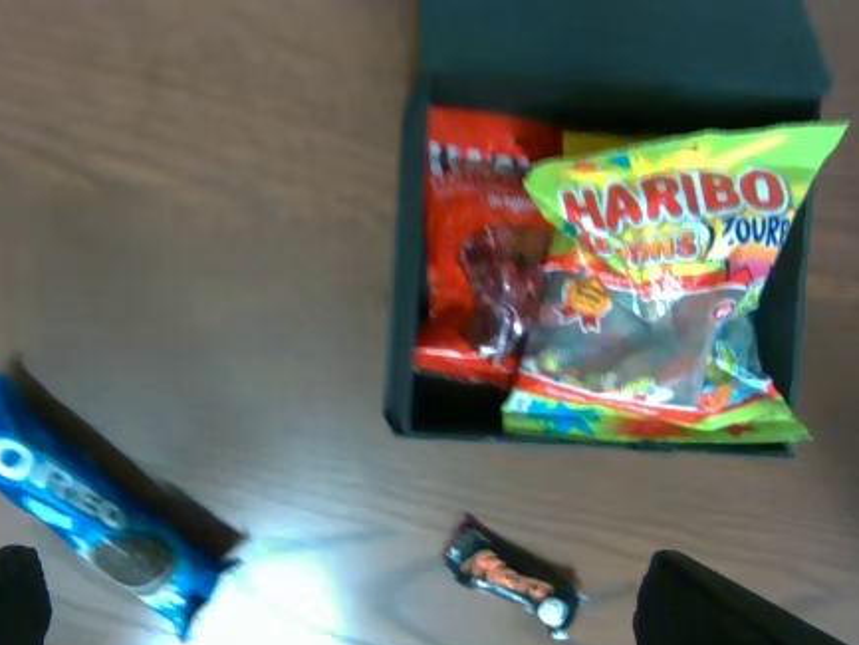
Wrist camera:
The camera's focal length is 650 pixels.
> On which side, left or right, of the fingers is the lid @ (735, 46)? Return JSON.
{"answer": "right"}
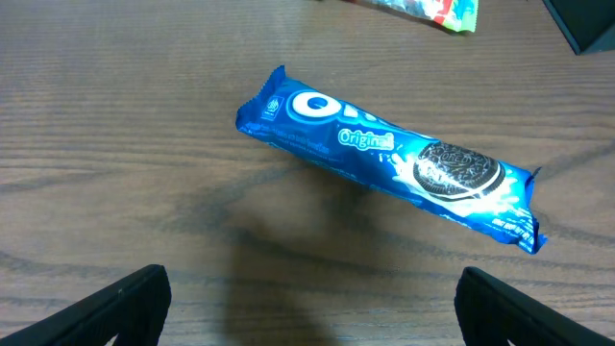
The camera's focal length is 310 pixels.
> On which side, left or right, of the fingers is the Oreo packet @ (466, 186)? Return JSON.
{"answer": "right"}
